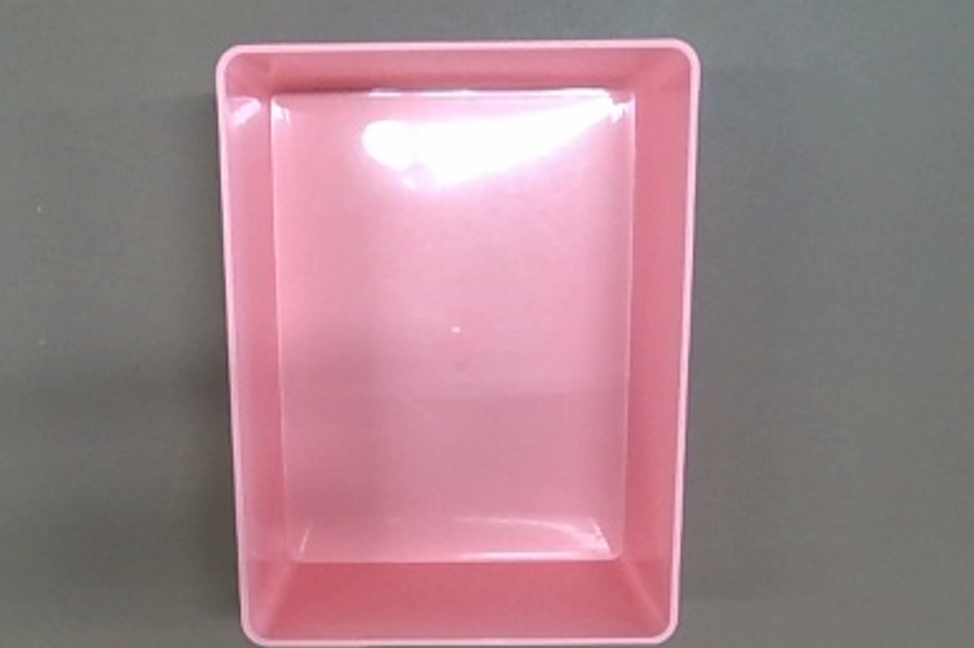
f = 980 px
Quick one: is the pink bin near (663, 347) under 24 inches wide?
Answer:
Yep
